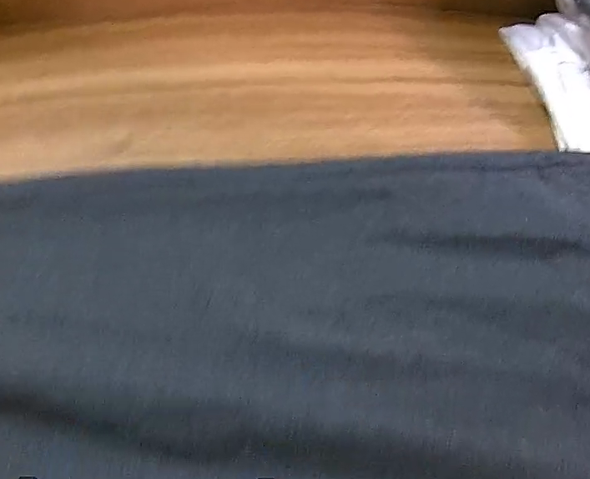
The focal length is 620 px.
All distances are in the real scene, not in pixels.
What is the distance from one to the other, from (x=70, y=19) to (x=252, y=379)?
32.2 cm

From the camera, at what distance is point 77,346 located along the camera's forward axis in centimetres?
25.2

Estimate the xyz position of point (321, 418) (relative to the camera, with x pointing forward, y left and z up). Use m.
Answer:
(0.241, -0.012, -0.071)

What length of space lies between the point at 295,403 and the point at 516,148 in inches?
8.93

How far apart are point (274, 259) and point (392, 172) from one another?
8.5 centimetres

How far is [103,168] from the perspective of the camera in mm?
325

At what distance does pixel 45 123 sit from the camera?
35.8 centimetres

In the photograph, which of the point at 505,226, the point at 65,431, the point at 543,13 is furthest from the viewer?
the point at 543,13

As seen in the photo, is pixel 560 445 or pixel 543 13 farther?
pixel 543 13

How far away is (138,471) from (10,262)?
129mm

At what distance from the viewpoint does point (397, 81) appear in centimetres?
40.0

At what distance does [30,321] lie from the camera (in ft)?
0.853

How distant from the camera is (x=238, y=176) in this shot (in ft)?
1.062

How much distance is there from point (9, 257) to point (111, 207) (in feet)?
0.190

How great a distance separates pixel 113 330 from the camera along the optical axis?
0.259 m

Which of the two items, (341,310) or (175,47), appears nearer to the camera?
(341,310)

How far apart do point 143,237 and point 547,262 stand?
20.4cm

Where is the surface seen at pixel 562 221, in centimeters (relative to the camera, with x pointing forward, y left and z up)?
(31.5, -14.5, 1.5)

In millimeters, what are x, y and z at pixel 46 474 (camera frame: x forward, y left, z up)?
(219, 97, -92)

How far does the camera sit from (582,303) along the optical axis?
28.9 cm

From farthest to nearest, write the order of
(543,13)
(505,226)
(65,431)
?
(543,13)
(505,226)
(65,431)

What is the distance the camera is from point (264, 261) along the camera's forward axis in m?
0.290
